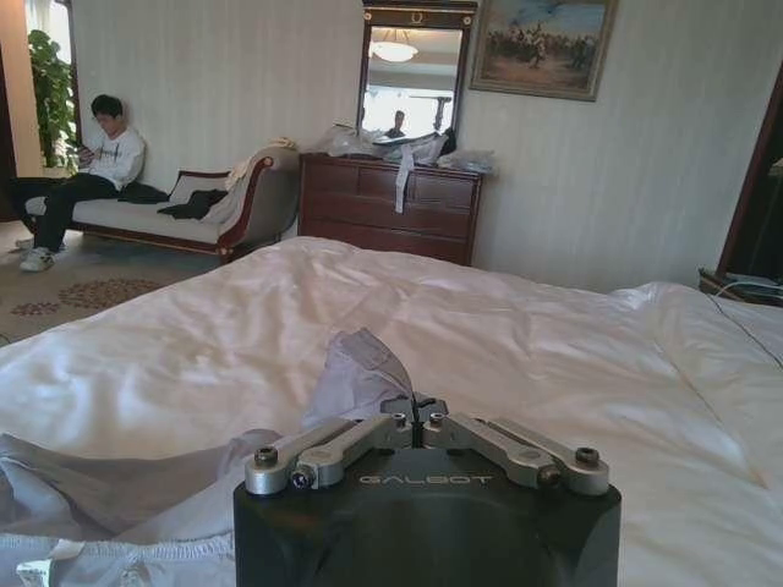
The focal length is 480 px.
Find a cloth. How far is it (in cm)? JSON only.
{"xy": [118, 162], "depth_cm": 372.5}
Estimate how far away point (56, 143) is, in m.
5.008
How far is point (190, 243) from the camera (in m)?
3.141
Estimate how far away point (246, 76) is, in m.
3.534
